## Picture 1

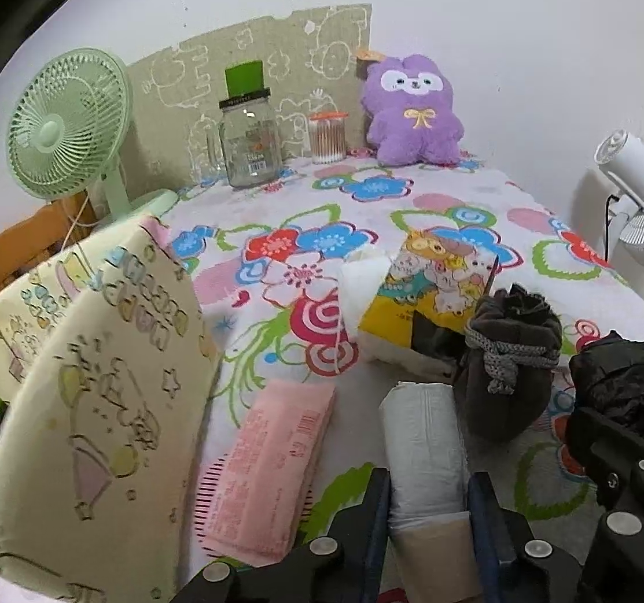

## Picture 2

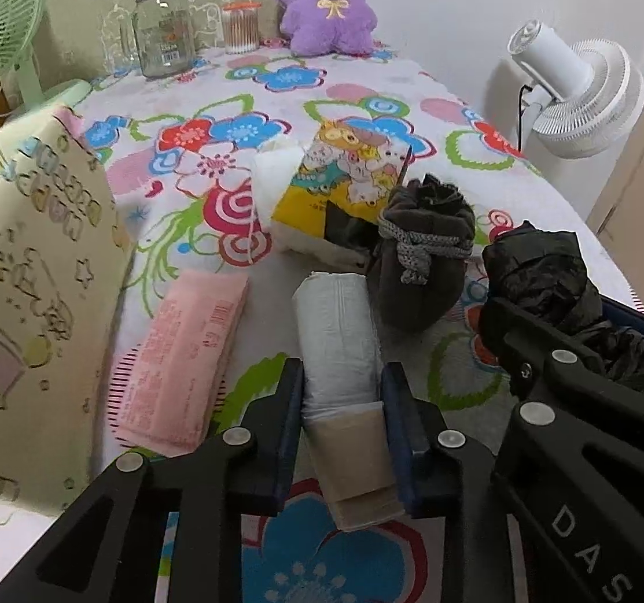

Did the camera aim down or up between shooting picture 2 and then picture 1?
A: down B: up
B
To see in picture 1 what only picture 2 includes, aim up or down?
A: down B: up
A
